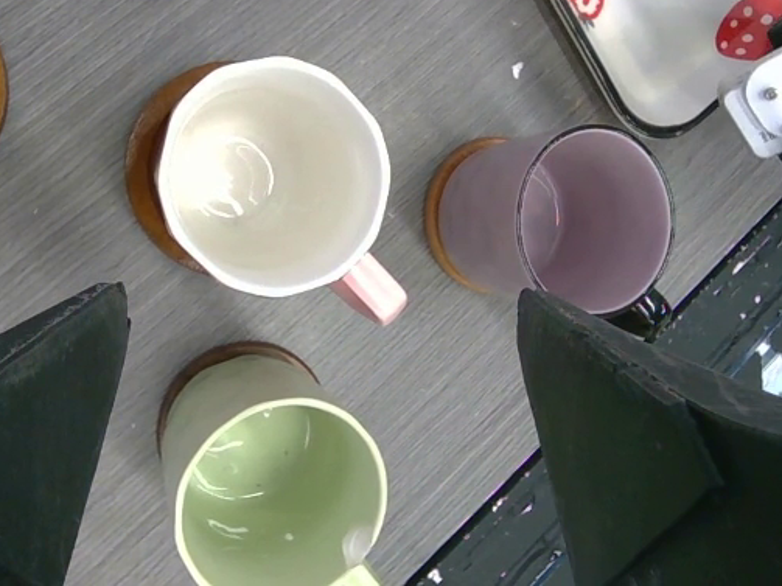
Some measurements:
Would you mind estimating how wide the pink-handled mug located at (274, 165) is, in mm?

Approximately 81 mm

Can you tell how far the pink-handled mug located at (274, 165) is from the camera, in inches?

Approximately 13.3 in

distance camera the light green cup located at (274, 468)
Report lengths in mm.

Approximately 353 mm

